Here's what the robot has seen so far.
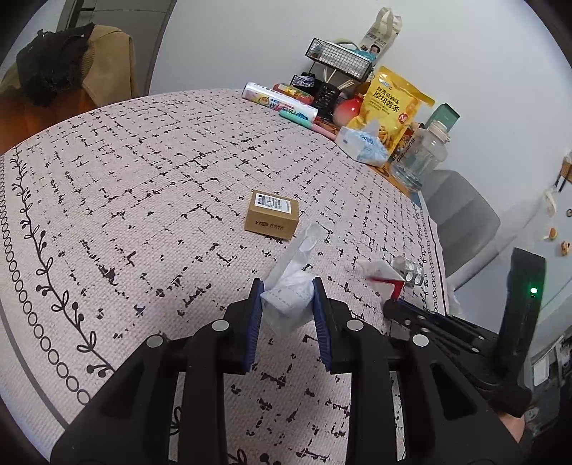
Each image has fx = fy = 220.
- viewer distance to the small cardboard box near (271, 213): 0.192 m
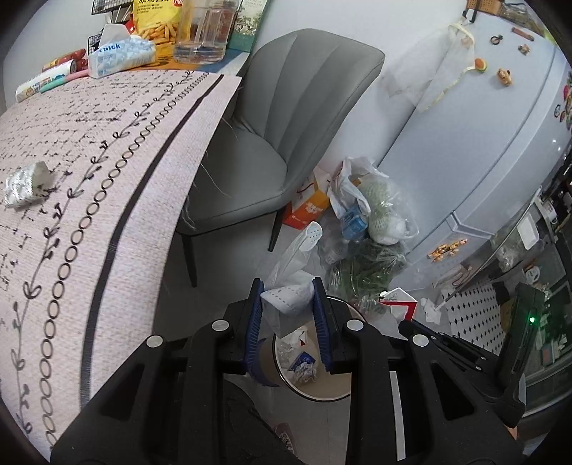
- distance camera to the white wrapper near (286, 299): 0.117 m
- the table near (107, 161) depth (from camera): 0.128 m
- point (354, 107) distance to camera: 0.823 m
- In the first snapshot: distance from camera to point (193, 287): 0.145 m
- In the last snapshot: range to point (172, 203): 0.134 m
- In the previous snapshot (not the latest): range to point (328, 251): 0.235 m
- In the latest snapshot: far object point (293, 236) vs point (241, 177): Point (293, 236)
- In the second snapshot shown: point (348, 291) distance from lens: 0.863 m
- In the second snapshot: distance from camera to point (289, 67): 0.592 m
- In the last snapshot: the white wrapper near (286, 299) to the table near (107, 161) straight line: 0.173 m
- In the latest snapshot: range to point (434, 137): 0.674 m
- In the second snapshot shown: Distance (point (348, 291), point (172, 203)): 0.848 m
